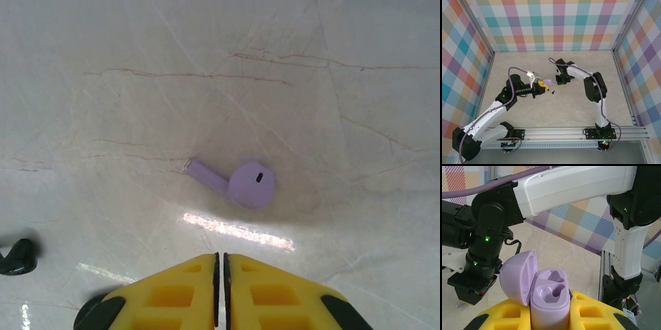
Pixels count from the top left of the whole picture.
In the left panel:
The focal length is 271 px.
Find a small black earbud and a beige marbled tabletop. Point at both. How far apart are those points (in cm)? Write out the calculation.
Small black earbud: pixel (16, 258), depth ≈ 12.9 cm
Beige marbled tabletop: pixel (344, 69), depth ≈ 8.3 cm
Gap across the image ≈ 15.4 cm
Depth gap = 12.9 − 8.3 = 4.6 cm
Distance = √(gap across the image² + depth gap²) = √(15.4² + 4.6²) = 16.1 cm
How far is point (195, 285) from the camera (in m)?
0.068
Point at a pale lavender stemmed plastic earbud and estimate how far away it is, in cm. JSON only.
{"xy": [237, 181], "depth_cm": 10.0}
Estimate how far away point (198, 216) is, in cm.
11.0
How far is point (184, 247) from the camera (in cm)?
11.7
